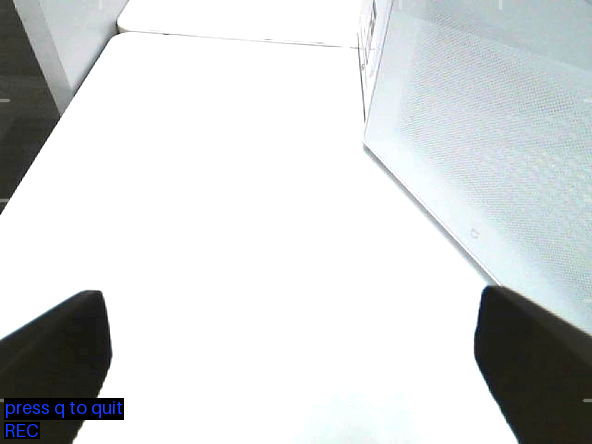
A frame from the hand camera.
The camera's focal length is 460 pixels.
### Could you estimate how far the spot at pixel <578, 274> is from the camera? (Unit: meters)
Roughly 0.314 meters.

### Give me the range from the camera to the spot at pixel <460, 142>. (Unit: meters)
Roughly 0.381 meters.

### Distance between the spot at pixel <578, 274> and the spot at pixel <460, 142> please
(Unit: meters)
Roughly 0.131 meters.

